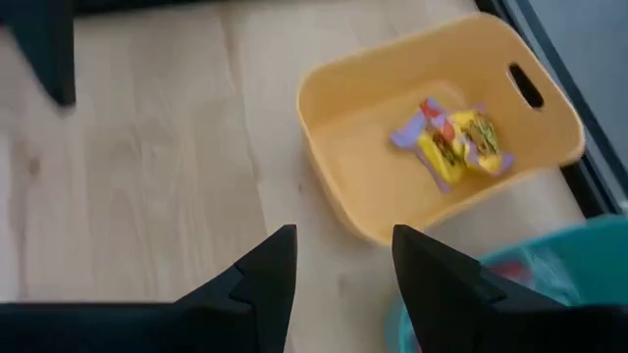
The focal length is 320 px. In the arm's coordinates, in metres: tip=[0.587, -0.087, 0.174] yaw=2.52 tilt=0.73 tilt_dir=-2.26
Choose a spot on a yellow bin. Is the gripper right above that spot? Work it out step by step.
Yellow bin: at (363, 93)
Spot straight below the gripper: (314, 272)
Error right in the image ≈ 0.043 m
Error up in the image ≈ 0.156 m
Image right, in the arm's axes = (cos(yaw), sin(yaw)) = (cos(2.52), sin(2.52)) = (-0.813, 0.582)
Image up, in the arm's axes = (-sin(yaw), cos(yaw)) = (-0.582, -0.813)
Move = error right × image right + error up × image up = 0.043 × (-0.813, 0.582) + 0.156 × (-0.582, -0.813) = (-0.126, -0.102) m
New position = tip + move = (0.587, -0.087) + (-0.126, -0.102) = (0.461, -0.189) m
Length of the move = √((-0.126)² + (-0.102)²) = 0.162 m
Lined up (within 0.02 m)? 0.162 ≥ 0.02, so no
